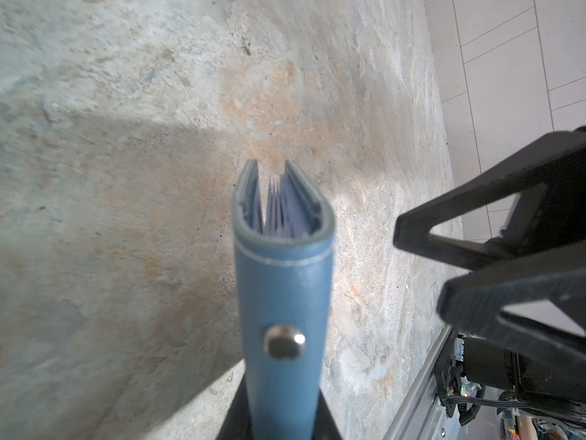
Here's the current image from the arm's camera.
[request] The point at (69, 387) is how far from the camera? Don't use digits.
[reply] Eight centimetres.
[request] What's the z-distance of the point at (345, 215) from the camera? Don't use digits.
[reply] Twenty-four centimetres.
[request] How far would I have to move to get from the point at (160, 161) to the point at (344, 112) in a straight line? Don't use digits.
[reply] Twenty centimetres.
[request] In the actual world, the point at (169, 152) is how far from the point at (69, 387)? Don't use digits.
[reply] Ten centimetres.
